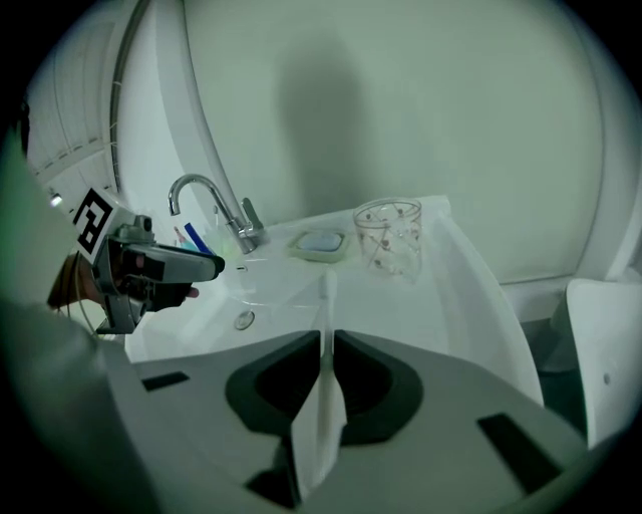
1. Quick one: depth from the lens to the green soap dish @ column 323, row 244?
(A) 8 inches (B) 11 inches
B
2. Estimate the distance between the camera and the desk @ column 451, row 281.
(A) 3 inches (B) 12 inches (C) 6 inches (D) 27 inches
C
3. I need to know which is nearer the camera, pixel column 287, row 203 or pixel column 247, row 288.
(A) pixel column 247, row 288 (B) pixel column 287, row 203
A
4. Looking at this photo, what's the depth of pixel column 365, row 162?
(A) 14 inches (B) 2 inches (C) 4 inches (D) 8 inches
A
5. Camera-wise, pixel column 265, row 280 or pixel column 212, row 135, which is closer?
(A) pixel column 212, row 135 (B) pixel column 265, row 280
B
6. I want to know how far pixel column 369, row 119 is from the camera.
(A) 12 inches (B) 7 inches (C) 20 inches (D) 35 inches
A
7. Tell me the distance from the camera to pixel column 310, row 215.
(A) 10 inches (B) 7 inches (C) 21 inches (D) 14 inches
C
